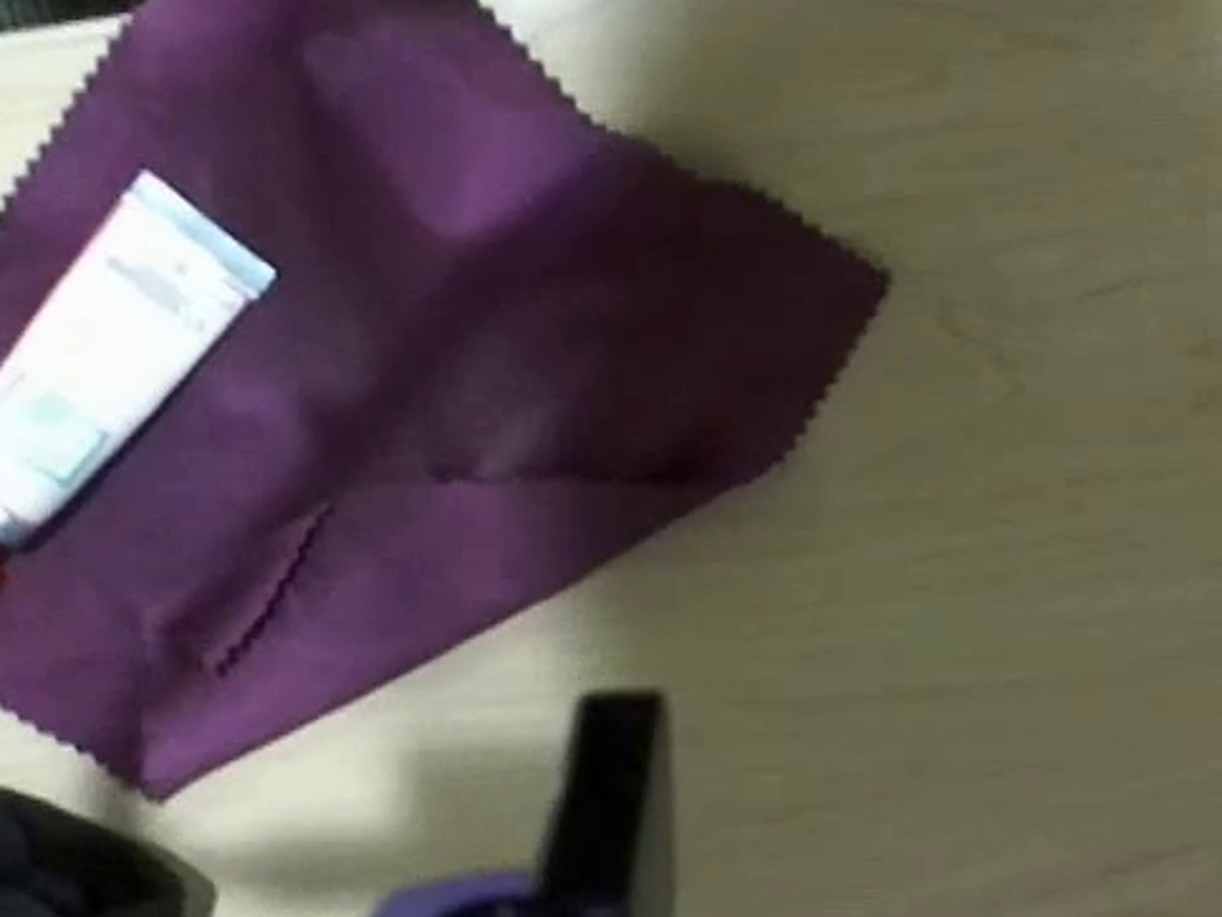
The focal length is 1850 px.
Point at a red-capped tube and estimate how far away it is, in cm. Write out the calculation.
Location: (102, 362)
Edges: (13, 352), (125, 439)
Span in the image = √((125 - 13)² + (439 - 352)²) = 142 px
Real span ≈ 2.6 cm
Depth = focal length × real span / span in the image = 1850 × 2.6 / 142 = 33.9 cm
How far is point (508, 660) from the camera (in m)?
0.375
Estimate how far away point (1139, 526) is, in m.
0.375
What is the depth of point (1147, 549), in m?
0.376
